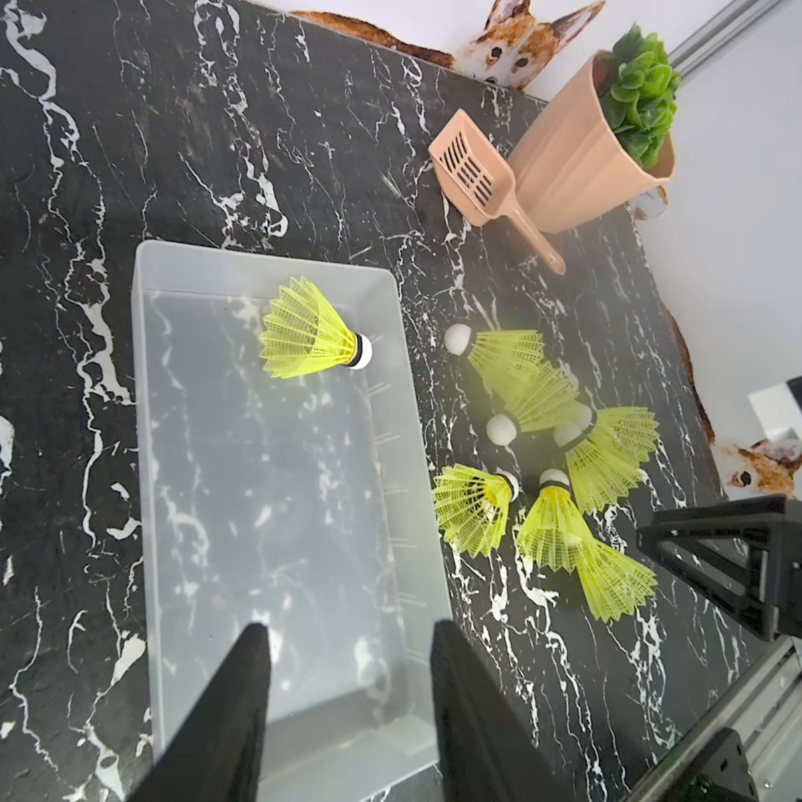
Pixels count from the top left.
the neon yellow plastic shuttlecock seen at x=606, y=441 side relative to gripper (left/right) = right
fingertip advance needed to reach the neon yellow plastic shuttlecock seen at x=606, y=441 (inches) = 13
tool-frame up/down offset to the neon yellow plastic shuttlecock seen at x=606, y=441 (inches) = down 6
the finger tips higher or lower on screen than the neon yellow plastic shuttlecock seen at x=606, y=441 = lower
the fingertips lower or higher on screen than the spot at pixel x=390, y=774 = higher
